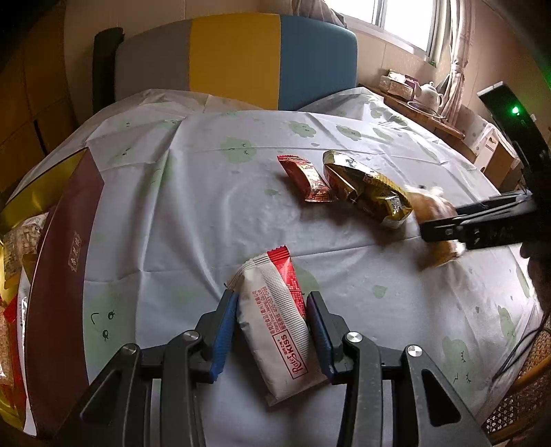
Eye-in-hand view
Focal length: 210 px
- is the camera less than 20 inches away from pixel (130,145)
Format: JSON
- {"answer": true}
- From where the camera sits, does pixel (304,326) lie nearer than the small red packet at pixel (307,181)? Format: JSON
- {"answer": true}
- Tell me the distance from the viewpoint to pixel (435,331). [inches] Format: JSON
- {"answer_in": 4.5}
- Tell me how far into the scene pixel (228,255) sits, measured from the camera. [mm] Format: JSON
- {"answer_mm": 145}
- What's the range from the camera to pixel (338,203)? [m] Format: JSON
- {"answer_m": 0.195}
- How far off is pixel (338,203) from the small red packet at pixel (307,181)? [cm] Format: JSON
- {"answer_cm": 3.8}
